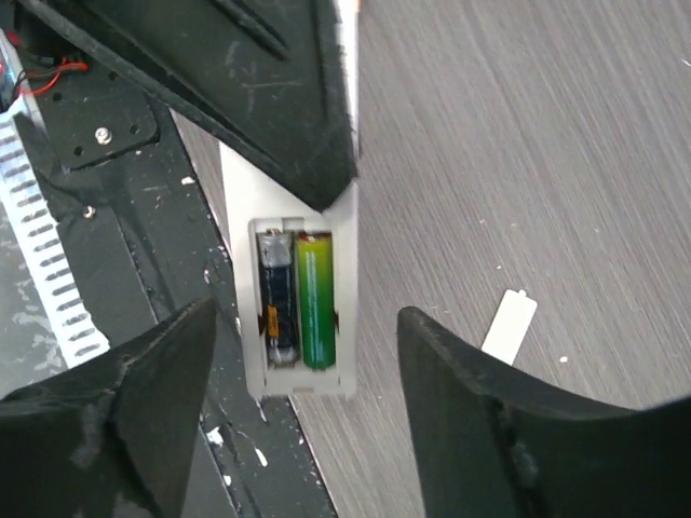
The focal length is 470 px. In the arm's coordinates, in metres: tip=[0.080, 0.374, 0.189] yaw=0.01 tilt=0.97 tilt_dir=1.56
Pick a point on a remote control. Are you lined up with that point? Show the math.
Remote control: at (296, 205)
Where the gripper would land if lowered vertically: (303, 313)
Gap right in the picture ≈ -0.002 m
Gap up in the picture ≈ 0.029 m
Picture right, in the arm's axes = (cos(yaw), sin(yaw)) = (cos(0.01), sin(0.01)) = (1.000, 0.010)
Picture up, in the arm's axes = (-sin(yaw), cos(yaw)) = (-0.010, 1.000)
Move = gap right × picture right + gap up × picture up = -0.002 × (1.000, 0.010) + 0.029 × (-0.010, 1.000) = (-0.002, 0.029) m
Goal = tip + move = (0.080, 0.374) + (-0.002, 0.029) = (0.078, 0.403) m
Distance to move = √((-0.002)² + 0.029²) = 0.029 m
Lined up (within 0.02 m)? 0.029 ≥ 0.02, so no
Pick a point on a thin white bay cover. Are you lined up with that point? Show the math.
Thin white bay cover: at (510, 326)
Where the gripper would land if lowered vertically: (303, 313)
Gap right in the picture ≈ 0.147 m
Gap up in the picture ≈ -0.013 m
Picture right, in the arm's axes = (cos(yaw), sin(yaw)) = (cos(0.01), sin(0.01)) = (1.000, 0.010)
Picture up, in the arm's axes = (-sin(yaw), cos(yaw)) = (-0.010, 1.000)
Move = gap right × picture right + gap up × picture up = 0.147 × (1.000, 0.010) + (-0.013) × (-0.010, 1.000) = (0.147, -0.012) m
Goal = tip + move = (0.080, 0.374) + (0.147, -0.012) = (0.227, 0.362) m
Distance to move = √(0.147² + (-0.012)²) = 0.147 m
Lined up (within 0.02 m)? 0.147 ≥ 0.02, so no
